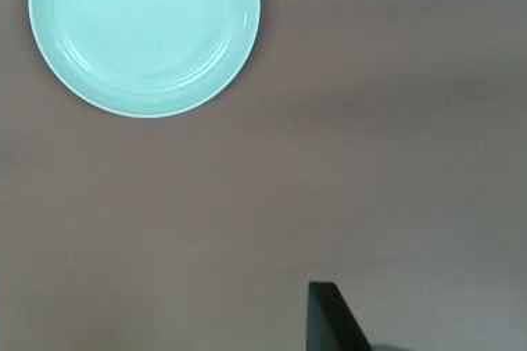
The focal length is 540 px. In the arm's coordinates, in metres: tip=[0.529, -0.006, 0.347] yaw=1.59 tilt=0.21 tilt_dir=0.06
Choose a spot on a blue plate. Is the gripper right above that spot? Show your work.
Blue plate: pixel (146, 2)
Going straight down, the gripper lands at: (171, 43)
Offset right in the image ≈ -0.021 m
Offset up in the image ≈ 0.037 m
Image right, in the arm's axes = (cos(yaw), sin(yaw)) = (cos(1.59), sin(1.59)) = (-0.019, 1.000)
Image up, in the arm's axes = (-sin(yaw), cos(yaw)) = (-1.000, -0.019)
Move = offset right × image right + offset up × image up = -0.021 × (-0.019, 1.000) + 0.037 × (-1.000, -0.019) = (-0.037, -0.022) m
New position = tip + move = (0.529, -0.006) + (-0.037, -0.022) = (0.492, -0.028) m
Distance to move = √((-0.037)² + (-0.022)²) = 0.043 m
Lined up (within 0.02 m)? 0.043 ≥ 0.02, so no
